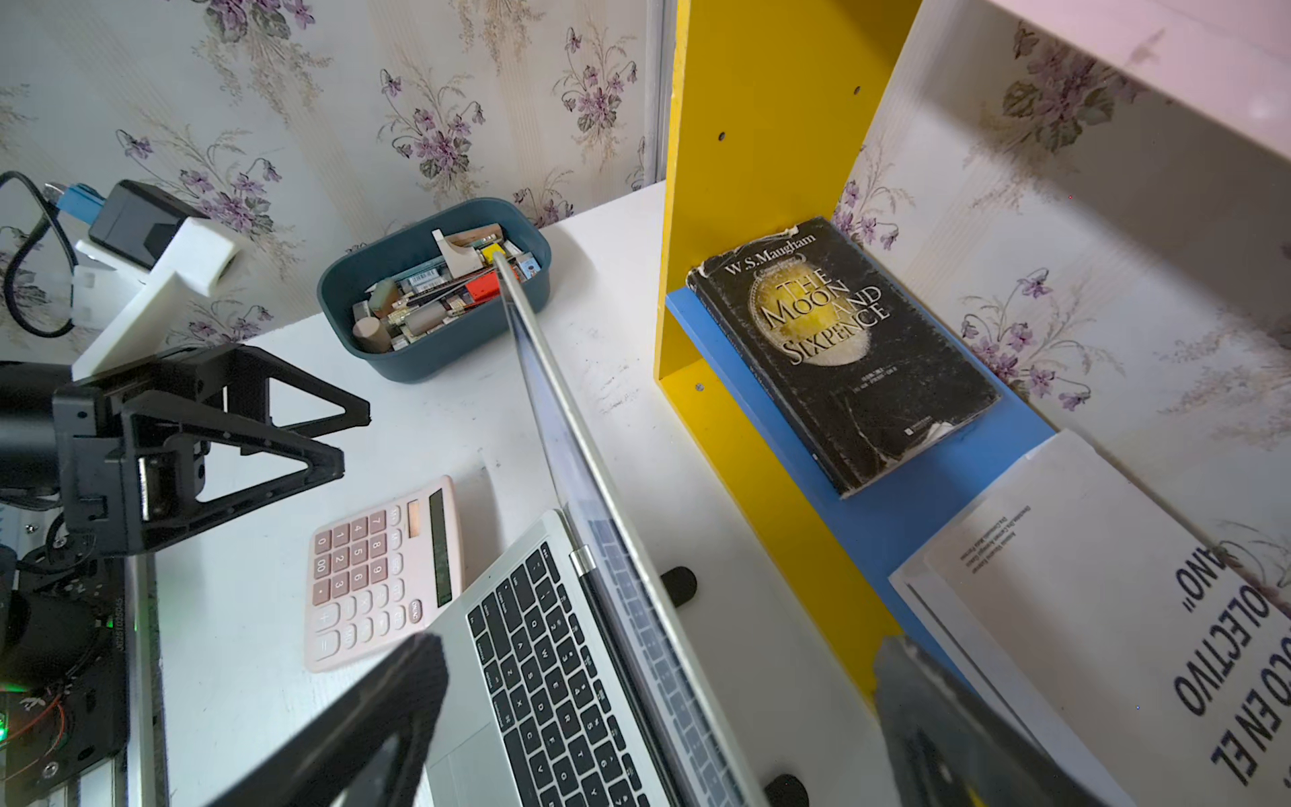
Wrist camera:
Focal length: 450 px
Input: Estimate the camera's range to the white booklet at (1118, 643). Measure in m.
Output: 0.244 meters
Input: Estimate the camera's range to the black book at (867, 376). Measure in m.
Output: 0.351 meters
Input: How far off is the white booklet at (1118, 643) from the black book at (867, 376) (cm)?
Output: 19.5 centimeters
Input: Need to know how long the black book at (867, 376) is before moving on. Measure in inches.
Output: 8.6 inches
